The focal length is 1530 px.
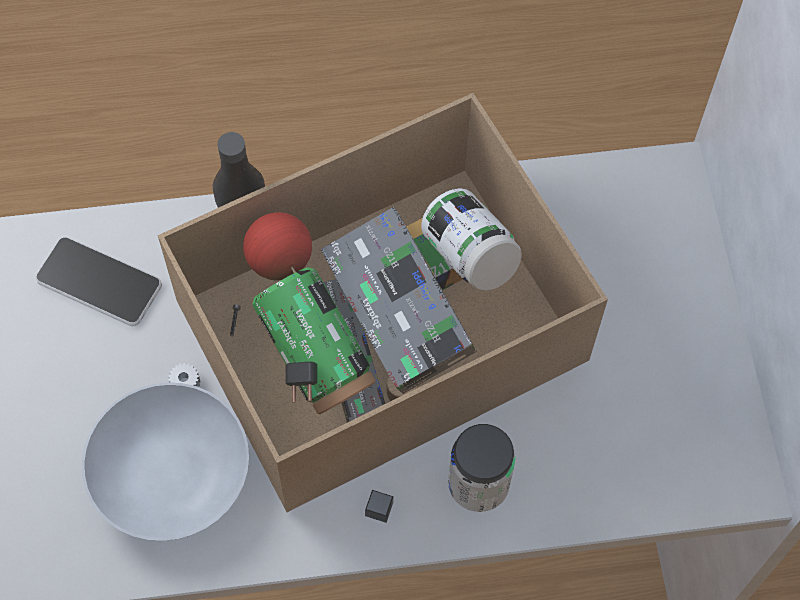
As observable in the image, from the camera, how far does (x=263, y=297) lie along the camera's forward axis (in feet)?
5.50

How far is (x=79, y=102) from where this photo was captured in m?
2.83

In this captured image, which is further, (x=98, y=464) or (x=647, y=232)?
(x=647, y=232)

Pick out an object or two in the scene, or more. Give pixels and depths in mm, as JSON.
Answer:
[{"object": "charger", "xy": [301, 376], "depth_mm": 1651}]

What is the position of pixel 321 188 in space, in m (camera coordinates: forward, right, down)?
(1.773, -0.091, -0.129)

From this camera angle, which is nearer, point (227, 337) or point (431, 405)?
point (431, 405)

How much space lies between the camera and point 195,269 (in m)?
1.79

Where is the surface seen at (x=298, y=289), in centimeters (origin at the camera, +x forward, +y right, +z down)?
(167.0, -11.1, -1.1)

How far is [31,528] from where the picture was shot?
172.0cm

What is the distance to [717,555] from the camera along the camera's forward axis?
2089 millimetres

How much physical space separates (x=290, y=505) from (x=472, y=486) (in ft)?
0.70

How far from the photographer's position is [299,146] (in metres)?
2.79

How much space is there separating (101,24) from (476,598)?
1.30 meters

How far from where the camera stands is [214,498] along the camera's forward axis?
172.5 cm

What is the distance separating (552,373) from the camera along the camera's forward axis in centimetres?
178.4

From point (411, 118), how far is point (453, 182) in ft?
3.04

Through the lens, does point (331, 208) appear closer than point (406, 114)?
Yes

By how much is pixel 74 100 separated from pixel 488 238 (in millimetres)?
1388
